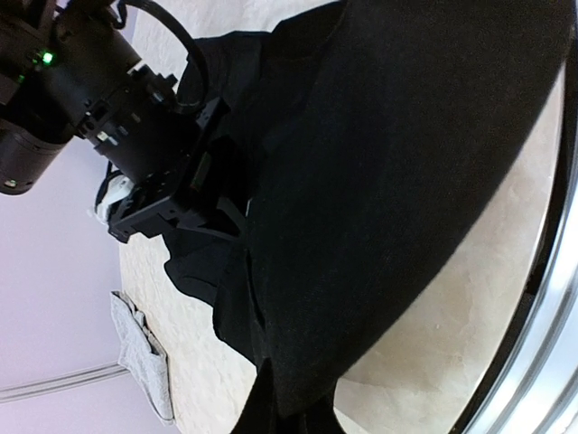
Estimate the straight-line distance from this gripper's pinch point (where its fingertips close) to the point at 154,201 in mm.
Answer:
112

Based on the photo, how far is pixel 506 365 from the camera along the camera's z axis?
13.3 cm

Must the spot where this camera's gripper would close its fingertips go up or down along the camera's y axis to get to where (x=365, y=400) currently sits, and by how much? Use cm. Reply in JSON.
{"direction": "down", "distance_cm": 9.5}

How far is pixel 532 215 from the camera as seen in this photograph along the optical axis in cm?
12.4

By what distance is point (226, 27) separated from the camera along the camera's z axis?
29.2 centimetres

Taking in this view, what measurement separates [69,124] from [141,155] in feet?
0.169

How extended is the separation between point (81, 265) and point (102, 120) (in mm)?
630

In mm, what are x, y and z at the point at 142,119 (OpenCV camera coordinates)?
(-79, -51, 151)

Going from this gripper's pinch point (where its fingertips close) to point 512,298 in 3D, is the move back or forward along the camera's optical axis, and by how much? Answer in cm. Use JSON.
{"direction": "forward", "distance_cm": 4.0}

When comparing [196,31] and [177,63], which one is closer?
[196,31]

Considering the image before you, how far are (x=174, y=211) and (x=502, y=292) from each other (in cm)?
18.5

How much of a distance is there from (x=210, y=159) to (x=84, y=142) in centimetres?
55.3

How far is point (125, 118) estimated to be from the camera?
145 mm

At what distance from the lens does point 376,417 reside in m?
0.198

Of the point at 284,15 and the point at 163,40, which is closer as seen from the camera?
the point at 284,15

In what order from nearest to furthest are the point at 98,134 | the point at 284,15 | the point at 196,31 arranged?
1. the point at 98,134
2. the point at 284,15
3. the point at 196,31

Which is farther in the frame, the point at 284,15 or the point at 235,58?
the point at 235,58

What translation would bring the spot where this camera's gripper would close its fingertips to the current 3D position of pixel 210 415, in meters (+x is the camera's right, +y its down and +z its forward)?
(-0.120, 0.267, 0.308)

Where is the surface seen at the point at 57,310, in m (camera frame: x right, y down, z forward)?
(-0.557, 0.239, 0.577)

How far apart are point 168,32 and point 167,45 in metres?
0.025

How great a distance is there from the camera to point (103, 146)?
15.5 cm

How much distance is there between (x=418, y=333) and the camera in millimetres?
175

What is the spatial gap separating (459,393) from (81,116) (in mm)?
281

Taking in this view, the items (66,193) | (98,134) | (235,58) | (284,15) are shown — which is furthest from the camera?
(66,193)

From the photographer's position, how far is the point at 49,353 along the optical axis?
1.864 feet

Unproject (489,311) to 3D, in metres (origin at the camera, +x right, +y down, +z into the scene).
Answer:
(0.115, 0.056, 0.142)

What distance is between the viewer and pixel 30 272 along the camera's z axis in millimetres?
517
